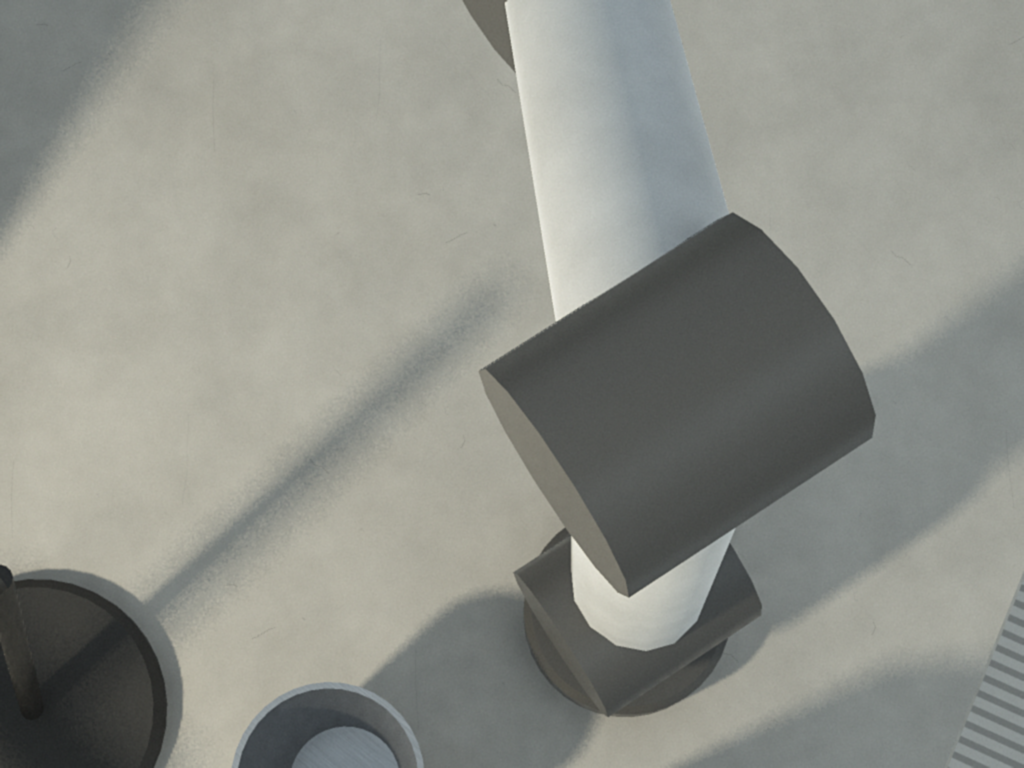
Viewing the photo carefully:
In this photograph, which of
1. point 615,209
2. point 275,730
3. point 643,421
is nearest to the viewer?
point 643,421

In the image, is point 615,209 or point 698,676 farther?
point 698,676

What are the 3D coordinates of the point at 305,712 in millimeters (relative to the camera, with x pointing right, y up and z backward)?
(-103, -163, -951)

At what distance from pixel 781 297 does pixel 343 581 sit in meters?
0.525

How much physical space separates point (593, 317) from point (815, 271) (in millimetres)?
527

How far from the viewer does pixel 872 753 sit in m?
1.008

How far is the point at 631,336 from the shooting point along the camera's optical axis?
1.802 ft

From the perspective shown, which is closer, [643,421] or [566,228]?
[643,421]

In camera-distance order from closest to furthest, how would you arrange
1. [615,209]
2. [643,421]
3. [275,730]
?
[643,421] → [615,209] → [275,730]

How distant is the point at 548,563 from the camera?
2.958 ft

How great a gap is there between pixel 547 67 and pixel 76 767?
19.68 inches

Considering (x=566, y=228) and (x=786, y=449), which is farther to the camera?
(x=566, y=228)

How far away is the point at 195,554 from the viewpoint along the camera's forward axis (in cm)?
103.0

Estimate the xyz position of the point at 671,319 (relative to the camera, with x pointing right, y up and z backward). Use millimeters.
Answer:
(46, 19, -549)

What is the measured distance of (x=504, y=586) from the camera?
1.027 metres

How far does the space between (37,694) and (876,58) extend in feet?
1.895

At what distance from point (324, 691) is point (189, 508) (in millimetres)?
165

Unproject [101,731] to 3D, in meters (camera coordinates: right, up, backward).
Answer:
(-0.213, -0.180, -0.992)

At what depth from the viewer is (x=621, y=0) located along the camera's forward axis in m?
0.687

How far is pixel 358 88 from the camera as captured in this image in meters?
1.088

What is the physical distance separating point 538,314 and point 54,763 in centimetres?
35.1

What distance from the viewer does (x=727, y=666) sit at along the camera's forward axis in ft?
3.339

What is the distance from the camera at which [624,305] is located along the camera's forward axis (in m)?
0.559
